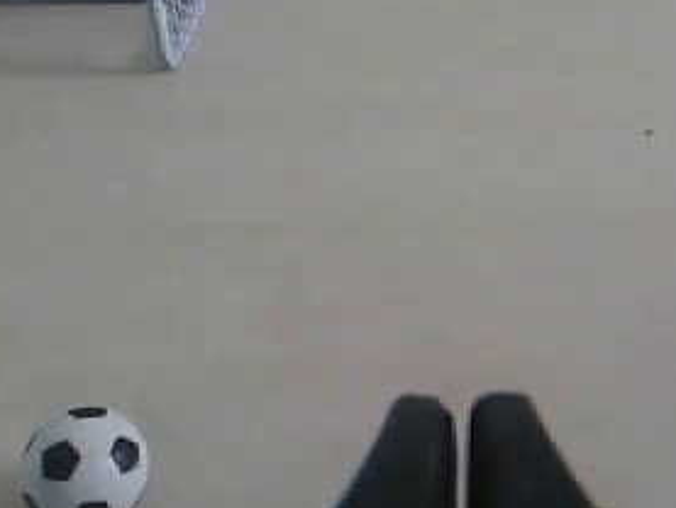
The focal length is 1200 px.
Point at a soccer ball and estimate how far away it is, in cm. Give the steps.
Position in the image: (84, 462)
Endpoints: (23, 471), (147, 471)
Apparent span = 147 - 23 = 124 px
Physical span ≈ 3.4 cm
Depth = focal length * physical span / apparent span = 1200 * 3.4 / 124 = 32.9 cm
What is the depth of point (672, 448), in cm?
37.7
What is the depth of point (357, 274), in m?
0.458
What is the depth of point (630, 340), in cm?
42.0
